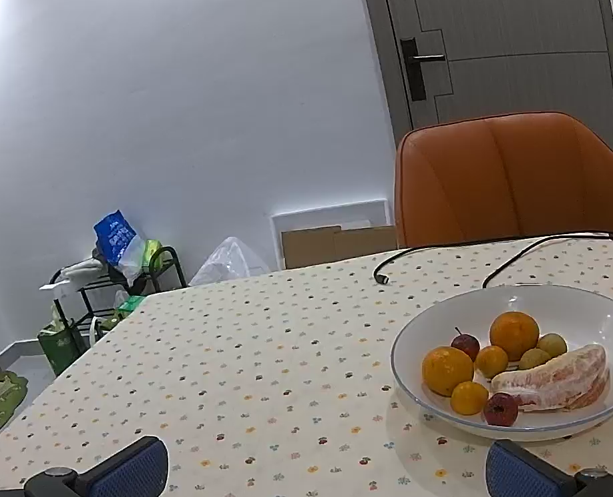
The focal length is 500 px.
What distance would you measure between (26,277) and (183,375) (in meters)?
2.392

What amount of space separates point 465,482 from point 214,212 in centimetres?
186.6

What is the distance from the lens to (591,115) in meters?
1.578

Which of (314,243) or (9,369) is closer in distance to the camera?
(314,243)

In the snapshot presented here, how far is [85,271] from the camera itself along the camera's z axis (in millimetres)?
2085

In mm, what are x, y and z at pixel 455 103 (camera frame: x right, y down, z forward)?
(526, -539, 1700)

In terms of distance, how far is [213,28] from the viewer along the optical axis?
71.23 inches

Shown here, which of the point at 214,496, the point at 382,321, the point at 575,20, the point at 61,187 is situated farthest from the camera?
the point at 61,187

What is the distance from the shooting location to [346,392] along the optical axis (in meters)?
0.404

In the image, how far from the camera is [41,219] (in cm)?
228.4

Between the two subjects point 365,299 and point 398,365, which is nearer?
point 398,365

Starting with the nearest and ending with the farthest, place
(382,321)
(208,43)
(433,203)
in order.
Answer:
(382,321), (433,203), (208,43)

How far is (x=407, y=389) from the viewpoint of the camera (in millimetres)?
325

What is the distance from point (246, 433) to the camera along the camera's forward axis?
381 mm

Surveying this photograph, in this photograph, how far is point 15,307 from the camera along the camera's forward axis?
2533mm

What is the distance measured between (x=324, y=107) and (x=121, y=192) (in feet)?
3.204

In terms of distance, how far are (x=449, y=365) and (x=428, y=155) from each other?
19.63 inches

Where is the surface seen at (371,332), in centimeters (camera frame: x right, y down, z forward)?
(6.5, 8.3, 49.1)

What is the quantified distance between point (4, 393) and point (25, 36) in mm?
1816

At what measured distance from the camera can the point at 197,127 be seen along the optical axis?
6.415ft

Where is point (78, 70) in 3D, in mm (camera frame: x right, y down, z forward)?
(-1015, -831, 1981)

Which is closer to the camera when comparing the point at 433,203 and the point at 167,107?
the point at 433,203

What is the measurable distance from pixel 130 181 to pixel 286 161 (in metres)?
0.713
